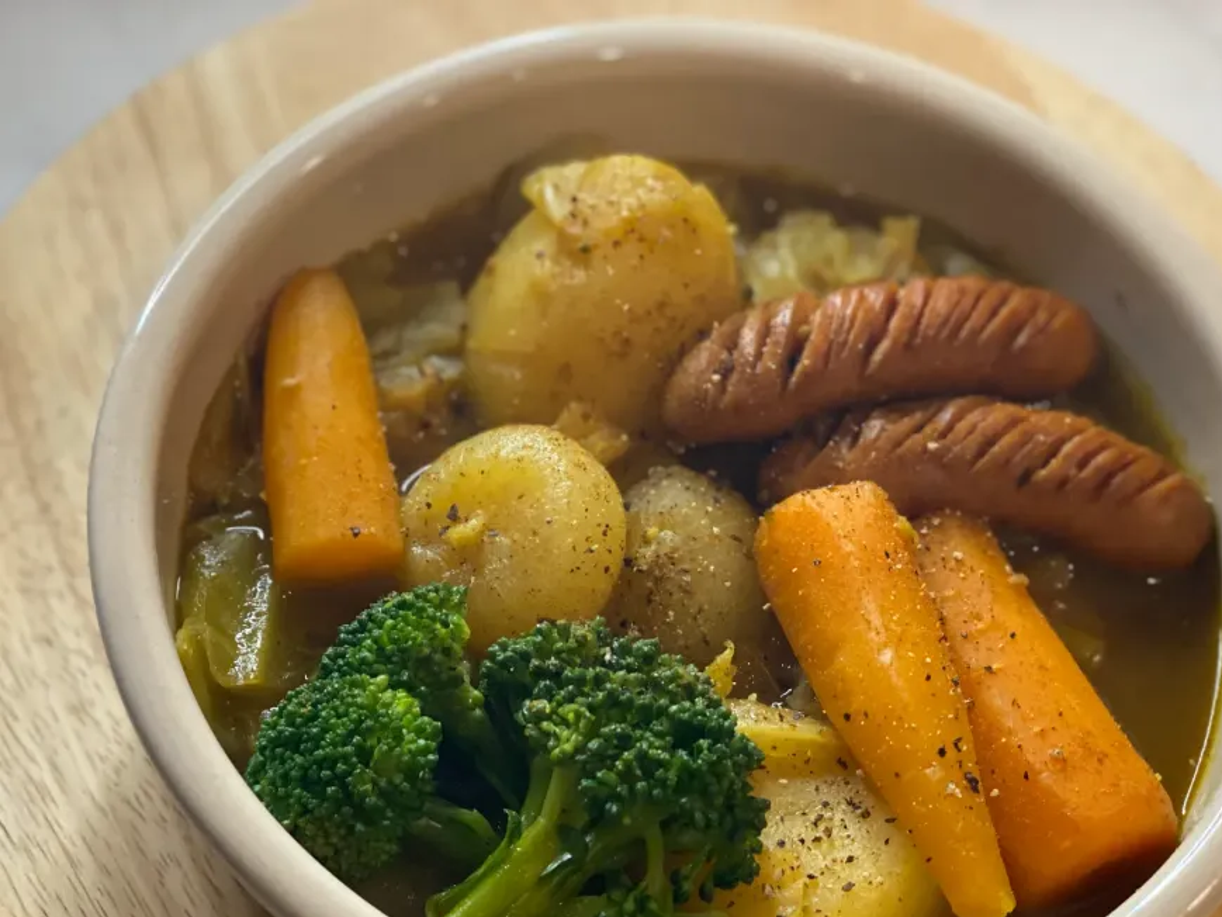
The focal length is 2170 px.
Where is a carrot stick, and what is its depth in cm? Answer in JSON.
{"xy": [886, 677], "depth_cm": 31.8}
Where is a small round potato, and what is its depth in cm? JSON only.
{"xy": [598, 290], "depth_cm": 34.8}
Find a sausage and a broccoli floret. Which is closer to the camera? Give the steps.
Sausage: pixel (1008, 476), depth ≈ 34.0 cm
Broccoli floret: pixel (616, 817), depth ≈ 29.5 cm
Depths: 29.5 < 34.0
Closer to the camera: broccoli floret
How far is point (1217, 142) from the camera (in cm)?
45.3
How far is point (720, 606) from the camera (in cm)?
33.6
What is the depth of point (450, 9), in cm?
40.3
